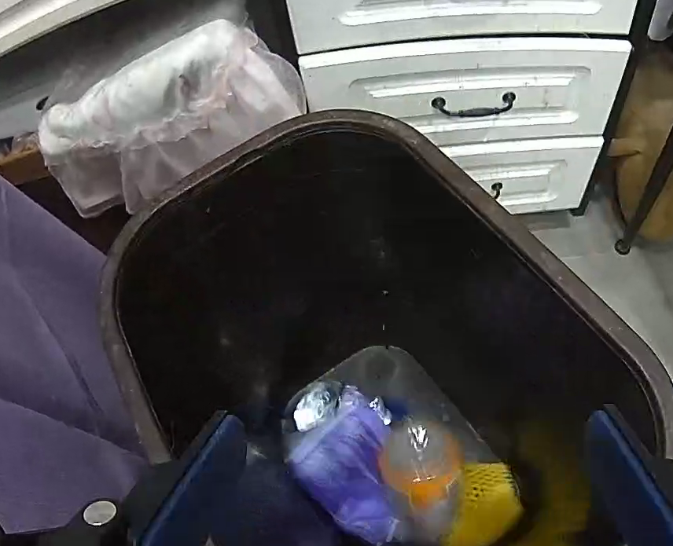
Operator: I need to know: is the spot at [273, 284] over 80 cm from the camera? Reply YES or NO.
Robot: NO
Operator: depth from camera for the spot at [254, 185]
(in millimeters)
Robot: approximately 302 mm
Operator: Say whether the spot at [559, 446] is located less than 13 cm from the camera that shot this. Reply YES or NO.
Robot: NO
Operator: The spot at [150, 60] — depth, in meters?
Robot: approximately 0.510 m
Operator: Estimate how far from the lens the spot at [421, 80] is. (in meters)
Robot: approximately 0.561 m
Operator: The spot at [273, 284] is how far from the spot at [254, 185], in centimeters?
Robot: approximately 9.8 cm
